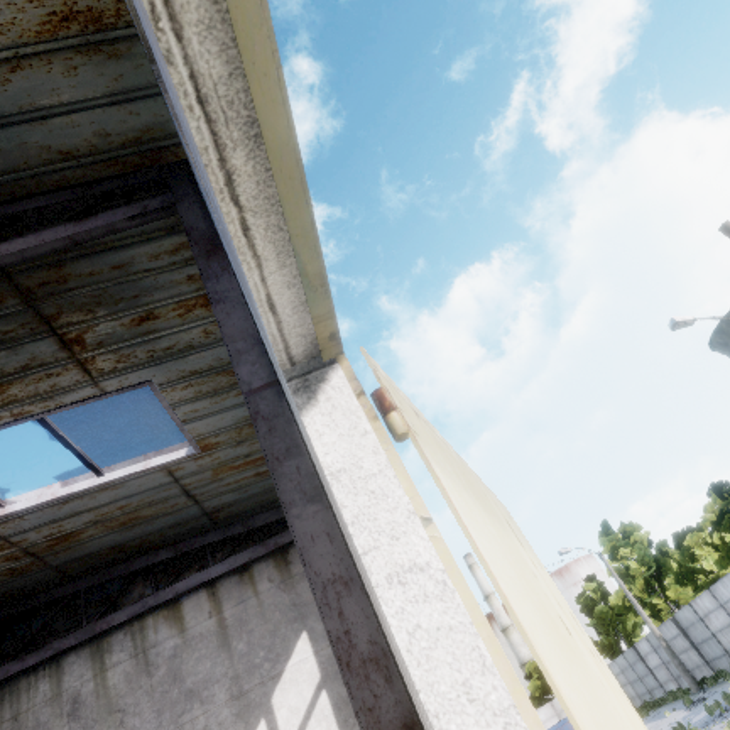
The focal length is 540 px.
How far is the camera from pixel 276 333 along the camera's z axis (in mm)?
1877

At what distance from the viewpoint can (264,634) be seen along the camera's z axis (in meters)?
10.2

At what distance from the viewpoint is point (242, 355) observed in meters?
3.80

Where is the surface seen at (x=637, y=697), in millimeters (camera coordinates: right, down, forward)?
(21867, 26297, 42990)

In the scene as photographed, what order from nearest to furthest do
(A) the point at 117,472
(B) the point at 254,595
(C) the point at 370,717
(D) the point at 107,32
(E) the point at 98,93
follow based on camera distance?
1. (C) the point at 370,717
2. (D) the point at 107,32
3. (E) the point at 98,93
4. (A) the point at 117,472
5. (B) the point at 254,595

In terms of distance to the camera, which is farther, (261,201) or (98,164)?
(98,164)

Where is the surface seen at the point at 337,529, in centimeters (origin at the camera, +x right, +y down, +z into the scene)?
(-14, 88, 298)

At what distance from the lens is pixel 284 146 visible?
1.36 m

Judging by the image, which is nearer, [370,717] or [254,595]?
[370,717]

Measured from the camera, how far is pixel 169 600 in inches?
420

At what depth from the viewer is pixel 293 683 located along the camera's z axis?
31.8ft

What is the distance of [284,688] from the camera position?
9.66 metres

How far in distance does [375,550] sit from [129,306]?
582 centimetres

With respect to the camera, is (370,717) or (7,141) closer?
(370,717)

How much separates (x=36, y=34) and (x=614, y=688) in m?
5.99

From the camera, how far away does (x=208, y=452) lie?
925cm

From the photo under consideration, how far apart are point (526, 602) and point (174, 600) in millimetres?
10483

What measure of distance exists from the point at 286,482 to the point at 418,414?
1.13 metres

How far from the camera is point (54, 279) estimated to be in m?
6.01

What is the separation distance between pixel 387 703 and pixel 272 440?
1519 millimetres

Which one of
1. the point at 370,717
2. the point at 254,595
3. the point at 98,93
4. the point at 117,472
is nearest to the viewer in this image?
the point at 370,717

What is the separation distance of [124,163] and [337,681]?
343 inches

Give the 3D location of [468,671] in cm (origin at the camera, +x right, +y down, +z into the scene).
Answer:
(27, 76, 138)
